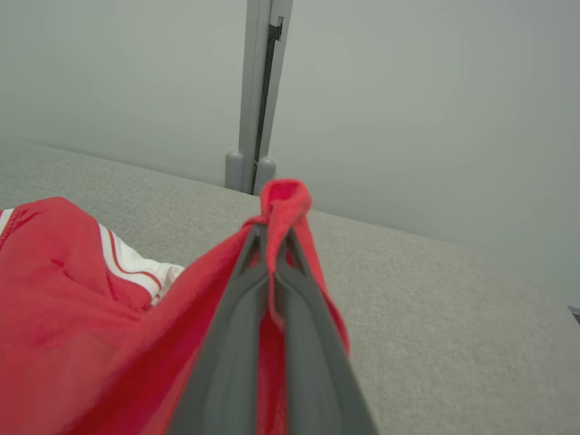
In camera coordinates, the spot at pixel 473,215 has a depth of 0.61 meters.
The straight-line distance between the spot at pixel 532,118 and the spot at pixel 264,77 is 0.44 meters.
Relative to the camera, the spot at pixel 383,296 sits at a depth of 0.28 meters.
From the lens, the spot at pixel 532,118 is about 0.47 meters away.
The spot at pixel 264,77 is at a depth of 0.52 meters.
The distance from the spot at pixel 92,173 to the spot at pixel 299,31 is 0.37 meters.
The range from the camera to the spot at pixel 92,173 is 0.34 meters.
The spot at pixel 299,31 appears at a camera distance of 0.45 meters.
